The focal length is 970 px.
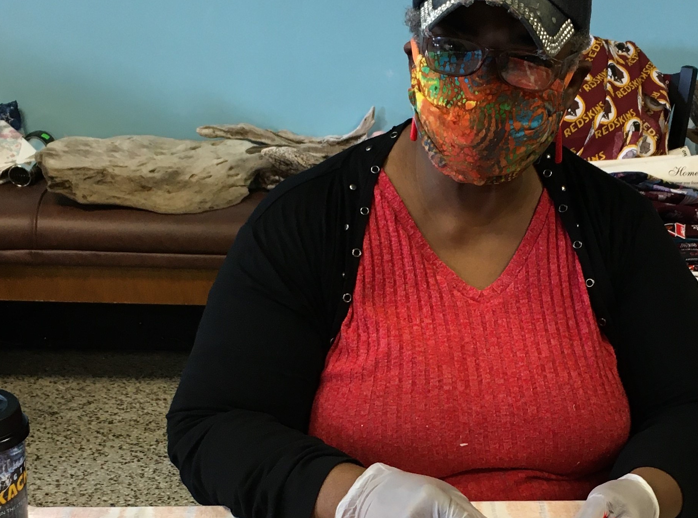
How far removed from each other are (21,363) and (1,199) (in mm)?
561

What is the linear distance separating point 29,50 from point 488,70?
2383mm

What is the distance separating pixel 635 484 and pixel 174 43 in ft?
8.16

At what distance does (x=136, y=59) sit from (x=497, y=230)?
2.16 metres

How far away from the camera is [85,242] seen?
281 cm

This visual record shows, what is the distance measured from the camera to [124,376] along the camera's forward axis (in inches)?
121

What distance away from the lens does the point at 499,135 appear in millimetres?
1220

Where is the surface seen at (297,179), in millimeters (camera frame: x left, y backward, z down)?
(70, -1352, -109)

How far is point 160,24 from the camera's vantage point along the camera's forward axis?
3170 mm

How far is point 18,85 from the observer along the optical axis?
325 cm

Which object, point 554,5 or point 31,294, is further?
point 31,294

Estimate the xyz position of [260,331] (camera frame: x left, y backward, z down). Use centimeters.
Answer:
(11, -124, 9)

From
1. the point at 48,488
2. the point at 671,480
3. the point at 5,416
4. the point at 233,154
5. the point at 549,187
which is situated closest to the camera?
the point at 5,416

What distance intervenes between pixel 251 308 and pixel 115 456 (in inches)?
59.9

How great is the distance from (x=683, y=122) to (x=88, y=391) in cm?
194

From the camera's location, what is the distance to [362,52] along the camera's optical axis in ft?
10.4

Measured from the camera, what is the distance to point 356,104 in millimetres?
3244

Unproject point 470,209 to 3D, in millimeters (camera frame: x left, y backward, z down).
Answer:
(-168, -1330, -68)

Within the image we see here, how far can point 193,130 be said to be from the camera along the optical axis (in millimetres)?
3302

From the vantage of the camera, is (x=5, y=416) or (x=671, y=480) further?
(x=671, y=480)

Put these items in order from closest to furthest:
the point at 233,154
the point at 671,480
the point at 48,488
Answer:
1. the point at 671,480
2. the point at 48,488
3. the point at 233,154

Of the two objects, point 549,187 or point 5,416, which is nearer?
point 5,416

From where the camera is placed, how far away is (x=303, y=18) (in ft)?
10.3
